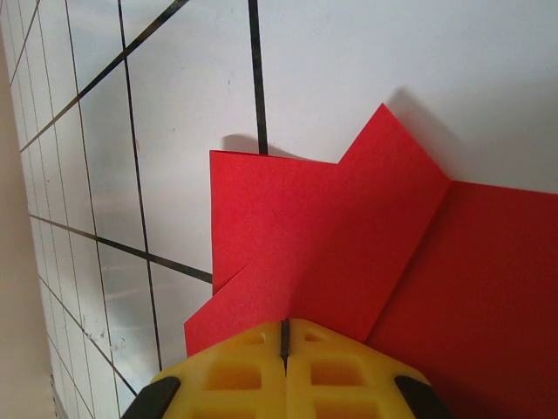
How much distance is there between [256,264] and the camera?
0.102 m

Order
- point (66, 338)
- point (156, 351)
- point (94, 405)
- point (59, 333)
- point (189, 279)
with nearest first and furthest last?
point (189, 279), point (156, 351), point (94, 405), point (66, 338), point (59, 333)

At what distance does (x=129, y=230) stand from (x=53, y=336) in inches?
18.27

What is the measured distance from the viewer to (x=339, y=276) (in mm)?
80

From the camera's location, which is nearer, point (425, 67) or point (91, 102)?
point (425, 67)

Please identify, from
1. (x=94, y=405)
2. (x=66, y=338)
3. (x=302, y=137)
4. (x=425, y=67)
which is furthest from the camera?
(x=66, y=338)

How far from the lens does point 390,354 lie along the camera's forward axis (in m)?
0.074

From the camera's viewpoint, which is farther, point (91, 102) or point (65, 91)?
point (65, 91)

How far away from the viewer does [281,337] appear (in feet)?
0.259

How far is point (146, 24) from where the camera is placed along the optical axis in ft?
0.471

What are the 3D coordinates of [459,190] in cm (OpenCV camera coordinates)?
(3.1, -0.4, 5.9)

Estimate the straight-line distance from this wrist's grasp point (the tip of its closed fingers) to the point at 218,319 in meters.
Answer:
0.040

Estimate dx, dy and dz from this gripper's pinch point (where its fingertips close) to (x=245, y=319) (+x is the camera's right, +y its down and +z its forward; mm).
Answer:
(-13, 0, 18)

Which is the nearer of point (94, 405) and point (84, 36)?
point (84, 36)

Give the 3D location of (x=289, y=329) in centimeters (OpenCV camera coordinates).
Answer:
(0.3, 2.8, 8.3)

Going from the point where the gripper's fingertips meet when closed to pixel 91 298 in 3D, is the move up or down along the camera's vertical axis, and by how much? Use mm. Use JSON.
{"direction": "down", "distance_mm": 37}

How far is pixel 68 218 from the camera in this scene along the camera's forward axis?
31.9 centimetres

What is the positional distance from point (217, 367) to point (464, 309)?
4.9 cm

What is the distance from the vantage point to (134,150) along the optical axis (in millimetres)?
172

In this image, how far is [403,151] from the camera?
6.5 cm

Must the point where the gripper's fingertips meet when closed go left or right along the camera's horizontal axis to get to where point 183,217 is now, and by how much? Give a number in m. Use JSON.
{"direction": "left", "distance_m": 0.041}

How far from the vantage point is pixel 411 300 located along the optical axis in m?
0.069

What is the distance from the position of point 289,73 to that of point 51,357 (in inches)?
27.60

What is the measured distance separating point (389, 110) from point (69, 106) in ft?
0.908

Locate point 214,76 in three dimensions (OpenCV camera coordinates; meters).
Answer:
(-0.021, -0.044, 0.111)

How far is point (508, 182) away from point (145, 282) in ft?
0.574

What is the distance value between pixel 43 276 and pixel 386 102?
2.001 feet
